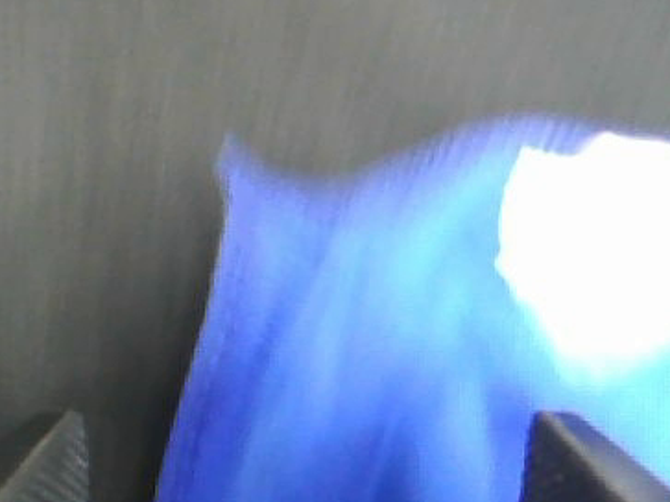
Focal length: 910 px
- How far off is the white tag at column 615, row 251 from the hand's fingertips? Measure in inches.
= 2.9
